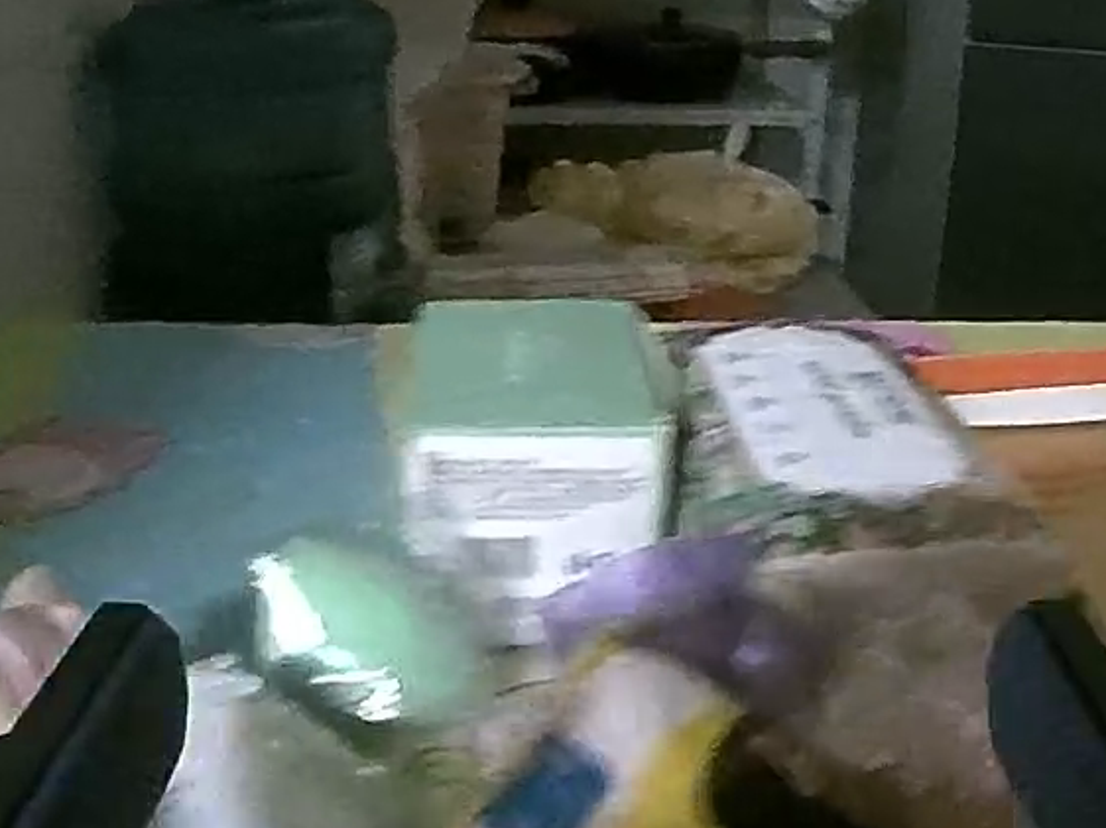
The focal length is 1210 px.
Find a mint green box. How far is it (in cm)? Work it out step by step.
Position in the image: (538, 441)
Edges: (395, 457), (675, 451)
Apparent size = sqrt((675 - 395)^2 + (457 - 451)^2) = 280 px
True size: about 6.8 cm
Distance from the camera = focal length * true size / apparent size = 1210 * 6.8 / 280 = 29.4 cm
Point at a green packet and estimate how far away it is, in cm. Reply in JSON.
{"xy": [370, 628], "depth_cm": 26.5}
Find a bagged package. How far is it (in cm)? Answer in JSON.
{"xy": [823, 441], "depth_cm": 30.0}
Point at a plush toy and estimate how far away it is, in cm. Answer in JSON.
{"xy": [725, 805], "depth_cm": 17.8}
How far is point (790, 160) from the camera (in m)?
2.187
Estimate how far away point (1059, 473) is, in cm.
39.9
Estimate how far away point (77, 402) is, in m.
0.438
